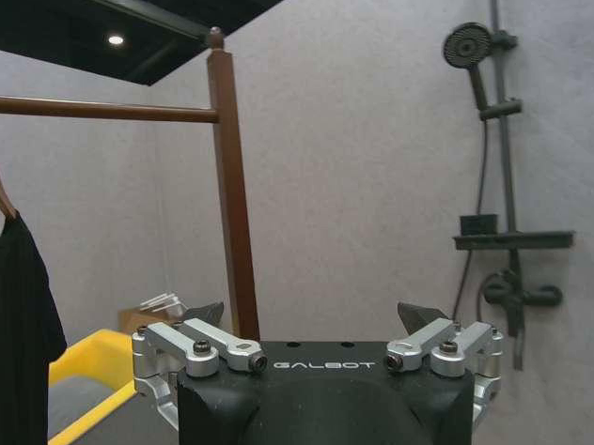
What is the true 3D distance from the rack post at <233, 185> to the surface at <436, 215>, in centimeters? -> The distance is about 82.1 centimeters.
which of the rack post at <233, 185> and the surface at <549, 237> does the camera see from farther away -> the surface at <549, 237>
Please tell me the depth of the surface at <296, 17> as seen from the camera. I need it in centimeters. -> About 156.8 centimeters.
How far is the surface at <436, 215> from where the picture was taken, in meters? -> The surface at <436, 215> sits about 1.215 meters away.
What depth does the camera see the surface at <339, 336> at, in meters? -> The camera is 1.493 meters from the surface at <339, 336>.
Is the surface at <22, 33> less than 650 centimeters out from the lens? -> Yes.
